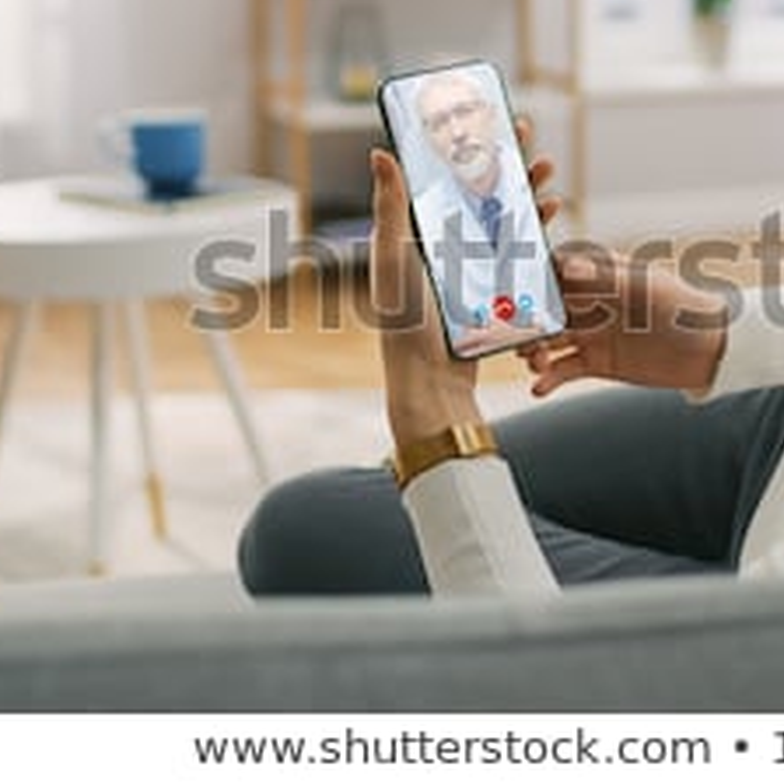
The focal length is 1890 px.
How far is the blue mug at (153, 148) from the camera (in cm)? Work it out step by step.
Edge pixels: (100, 136), (207, 136)
Physical size ≈ 12.3 cm
Apparent size = 207 - 100 = 107 px
Distance = focal length × physical size / apparent size = 1890 × 12.3 / 107 = 217.3 cm
